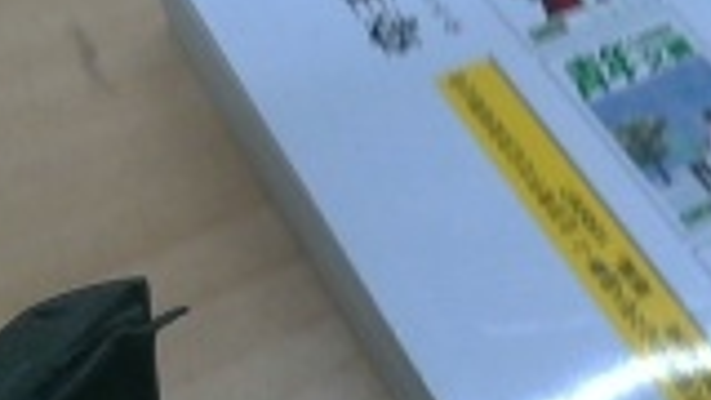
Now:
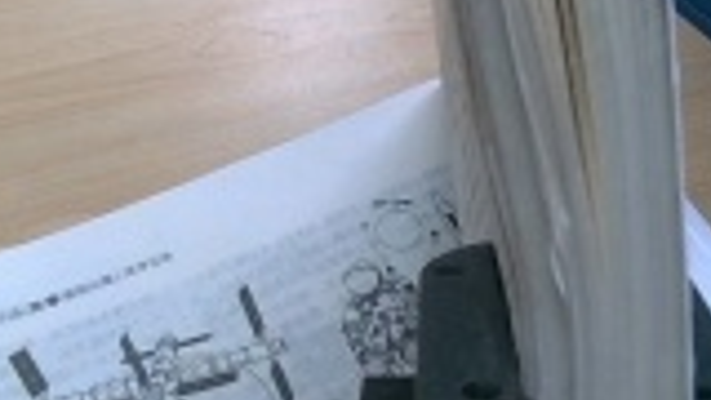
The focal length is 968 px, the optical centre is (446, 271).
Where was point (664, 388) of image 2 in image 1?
out of view
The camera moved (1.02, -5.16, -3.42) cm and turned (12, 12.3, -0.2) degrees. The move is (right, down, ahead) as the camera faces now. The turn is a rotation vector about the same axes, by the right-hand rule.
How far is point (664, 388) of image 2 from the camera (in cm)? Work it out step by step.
Match in image 1: out of view, so can't triangulate
Depth: about 8.1 cm
